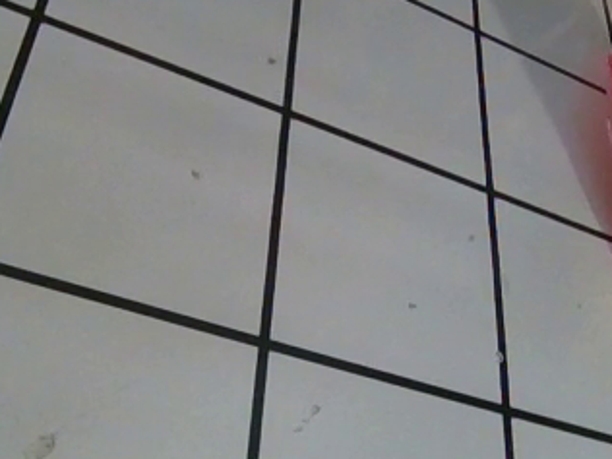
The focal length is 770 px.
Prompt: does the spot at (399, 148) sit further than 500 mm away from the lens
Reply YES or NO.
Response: NO

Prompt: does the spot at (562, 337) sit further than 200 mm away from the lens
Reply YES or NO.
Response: YES

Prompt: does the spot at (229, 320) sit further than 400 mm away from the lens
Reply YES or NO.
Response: NO

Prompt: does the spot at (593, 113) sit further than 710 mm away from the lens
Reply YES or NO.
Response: NO

